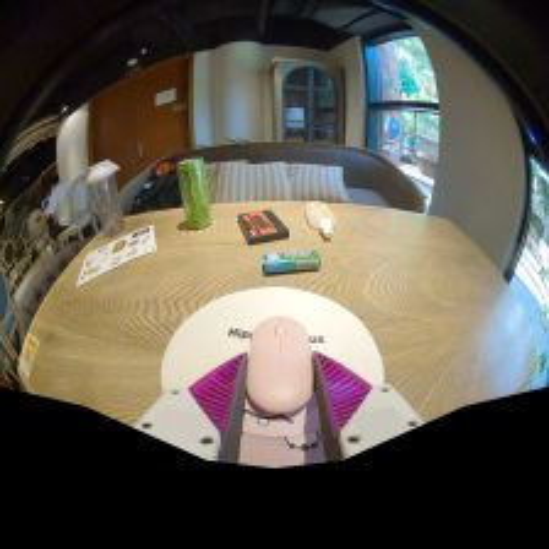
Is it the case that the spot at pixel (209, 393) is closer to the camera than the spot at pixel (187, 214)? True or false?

true

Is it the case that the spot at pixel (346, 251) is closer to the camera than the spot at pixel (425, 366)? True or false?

false

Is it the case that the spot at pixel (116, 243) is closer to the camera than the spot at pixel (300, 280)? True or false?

false

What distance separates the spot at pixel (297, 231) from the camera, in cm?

42.2 cm

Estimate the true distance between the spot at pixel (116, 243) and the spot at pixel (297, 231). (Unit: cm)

43.7 cm

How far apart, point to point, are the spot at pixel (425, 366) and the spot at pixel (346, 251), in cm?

24.0 cm

